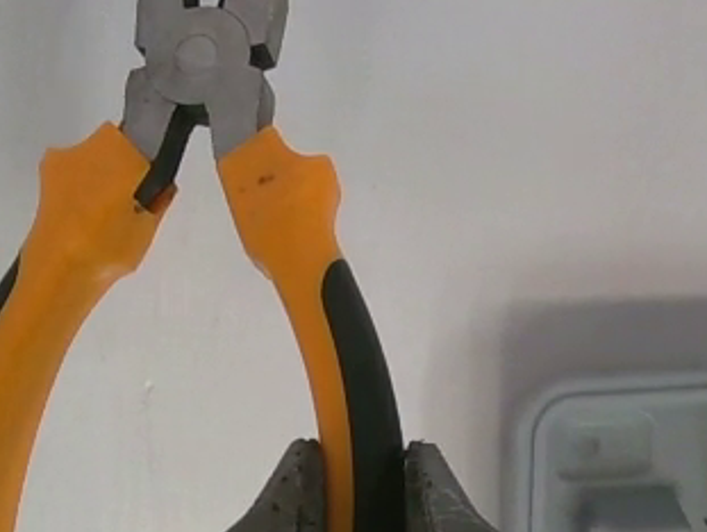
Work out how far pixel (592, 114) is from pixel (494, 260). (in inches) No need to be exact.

2 in

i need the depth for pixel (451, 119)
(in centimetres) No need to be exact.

23 cm

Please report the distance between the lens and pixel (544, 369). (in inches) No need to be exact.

9 in

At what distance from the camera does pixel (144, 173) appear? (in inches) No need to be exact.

6 in

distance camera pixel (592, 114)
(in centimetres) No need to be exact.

24 cm

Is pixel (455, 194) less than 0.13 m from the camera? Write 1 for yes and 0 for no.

0

